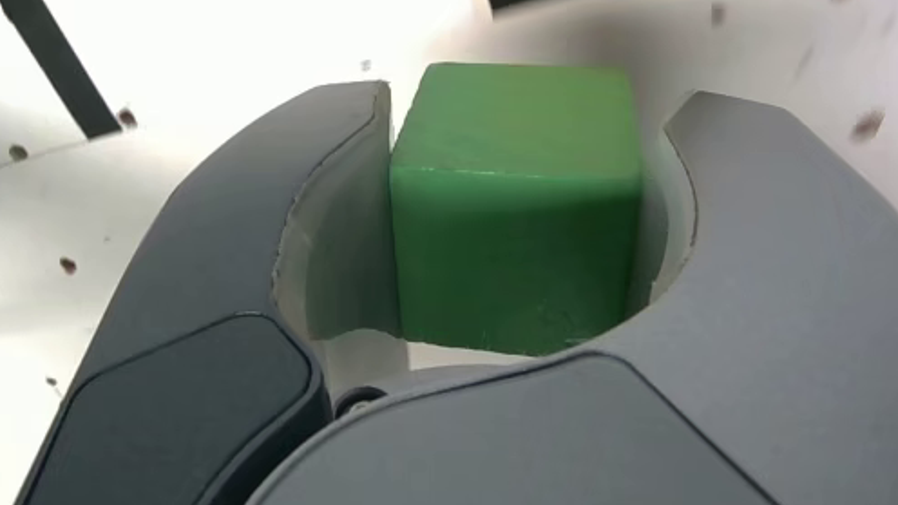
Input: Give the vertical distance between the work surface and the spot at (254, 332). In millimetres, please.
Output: 197 millimeters
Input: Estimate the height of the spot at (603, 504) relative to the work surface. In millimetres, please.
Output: 214 millimeters
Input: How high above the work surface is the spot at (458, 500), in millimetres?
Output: 214 millimeters
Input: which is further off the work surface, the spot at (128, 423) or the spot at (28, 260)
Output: the spot at (128, 423)
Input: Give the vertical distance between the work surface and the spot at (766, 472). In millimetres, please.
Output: 210 millimeters
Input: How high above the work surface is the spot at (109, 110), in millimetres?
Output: 0 millimeters
